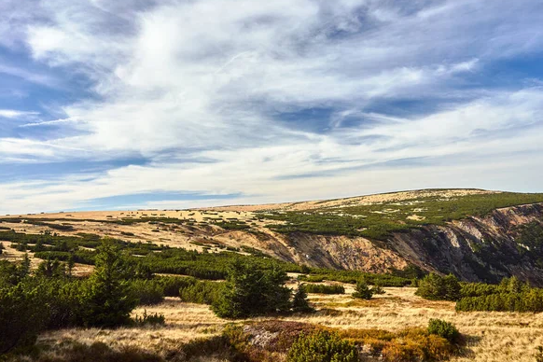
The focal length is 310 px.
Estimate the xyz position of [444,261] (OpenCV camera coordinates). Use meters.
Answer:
(38.88, 18.25, 69.46)

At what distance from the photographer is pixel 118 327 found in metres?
15.5

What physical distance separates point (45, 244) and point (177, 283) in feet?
87.4

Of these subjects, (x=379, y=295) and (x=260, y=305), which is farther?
(x=379, y=295)

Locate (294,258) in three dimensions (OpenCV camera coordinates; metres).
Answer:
(4.46, 15.29, 60.21)

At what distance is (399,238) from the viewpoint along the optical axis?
232 ft

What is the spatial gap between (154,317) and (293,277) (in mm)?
24121

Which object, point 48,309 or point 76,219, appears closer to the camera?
point 48,309

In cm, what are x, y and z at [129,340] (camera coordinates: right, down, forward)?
(-590, 662, 1278)

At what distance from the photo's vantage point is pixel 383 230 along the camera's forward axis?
72559 millimetres

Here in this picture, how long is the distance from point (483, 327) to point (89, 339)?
19468mm

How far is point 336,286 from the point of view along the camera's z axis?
109ft

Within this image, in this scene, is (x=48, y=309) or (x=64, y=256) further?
(x=64, y=256)

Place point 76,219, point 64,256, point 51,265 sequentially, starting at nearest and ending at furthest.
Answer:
point 51,265, point 64,256, point 76,219

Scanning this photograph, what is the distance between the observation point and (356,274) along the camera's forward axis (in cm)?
4520

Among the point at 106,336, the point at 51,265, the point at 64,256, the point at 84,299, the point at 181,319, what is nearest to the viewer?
the point at 106,336

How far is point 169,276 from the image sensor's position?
34136 millimetres

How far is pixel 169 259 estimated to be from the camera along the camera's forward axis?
1627 inches

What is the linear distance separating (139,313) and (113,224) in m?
56.6

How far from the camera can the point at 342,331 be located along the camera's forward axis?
15084mm

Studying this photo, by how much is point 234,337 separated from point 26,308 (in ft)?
28.3

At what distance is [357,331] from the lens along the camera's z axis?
1519 cm

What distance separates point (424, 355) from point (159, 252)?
40.6 m
